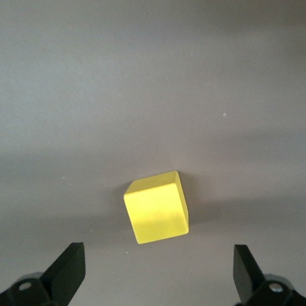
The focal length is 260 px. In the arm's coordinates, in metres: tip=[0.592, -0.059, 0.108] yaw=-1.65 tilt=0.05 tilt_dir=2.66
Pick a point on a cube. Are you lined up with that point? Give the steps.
Cube: pixel (156, 207)
Going straight down, the gripper lands at: (167, 214)
Offset right in the picture ≈ -0.010 m
Offset up in the picture ≈ 0.006 m
Picture right, in the arm's axes = (cos(yaw), sin(yaw)) = (cos(-1.65), sin(-1.65)) = (-0.079, -0.997)
Picture up, in the arm's axes = (-sin(yaw), cos(yaw)) = (0.997, -0.079)
Move = offset right * picture right + offset up * picture up = -0.010 * (-0.079, -0.997) + 0.006 * (0.997, -0.079) = (0.007, 0.009) m
Target = tip + move = (0.592, -0.059) + (0.007, 0.009) = (0.599, -0.050) m
Length of the move = sqrt(0.007^2 + 0.009^2) = 0.011 m
Lined up (within 0.02 m)? 0.011 < 0.02, so yes
